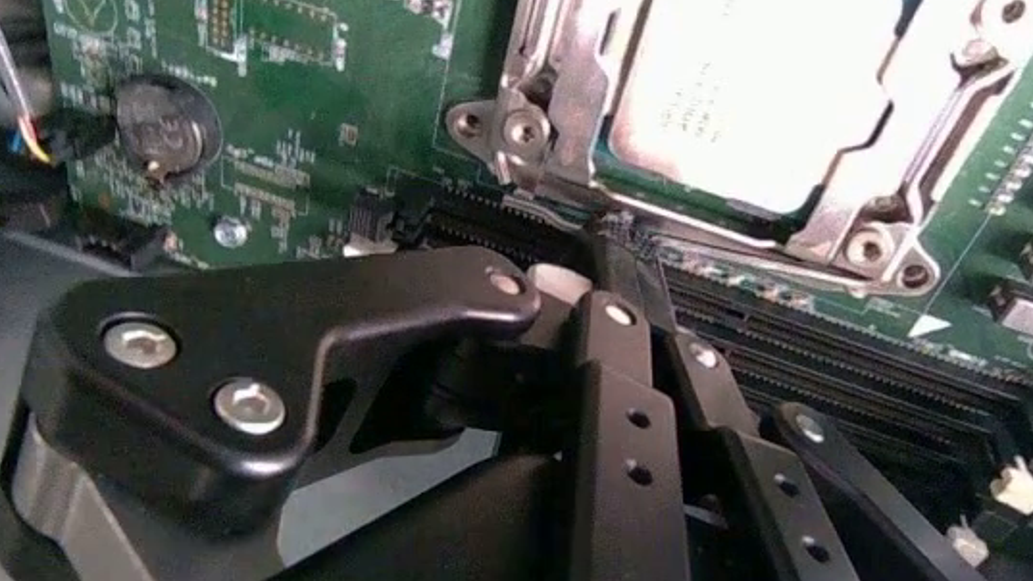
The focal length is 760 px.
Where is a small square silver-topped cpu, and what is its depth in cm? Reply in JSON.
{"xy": [766, 39], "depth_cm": 12.6}
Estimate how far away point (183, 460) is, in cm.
6.6
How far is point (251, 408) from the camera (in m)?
0.071
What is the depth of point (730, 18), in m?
0.125
